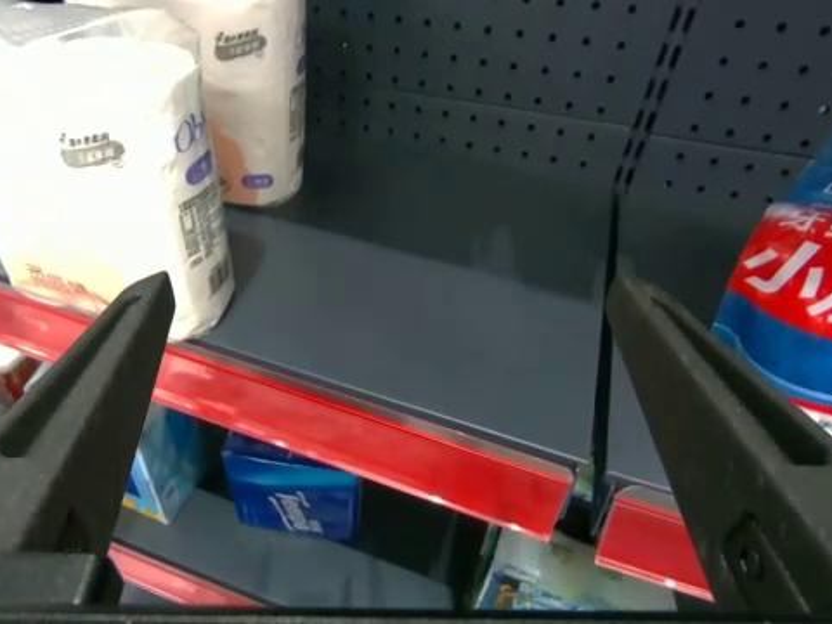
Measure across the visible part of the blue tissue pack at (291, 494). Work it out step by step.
True span ~ 13.9 cm
Opposite edges: (227, 473), (357, 517)
Apparent span = sqrt((357 - 227)**2 + (517 - 473)**2) = 137 px
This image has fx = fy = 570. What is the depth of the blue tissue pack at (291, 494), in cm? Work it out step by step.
Depth = focal length * true span / apparent span = 570 * 13.9 / 137 = 57.8 cm
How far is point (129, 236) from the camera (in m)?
0.29
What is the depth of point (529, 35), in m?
0.44
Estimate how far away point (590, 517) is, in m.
0.29
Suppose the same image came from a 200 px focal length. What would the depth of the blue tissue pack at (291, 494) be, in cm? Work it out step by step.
Depth = focal length * true span / apparent span = 200 * 13.9 / 137 = 20.3 cm
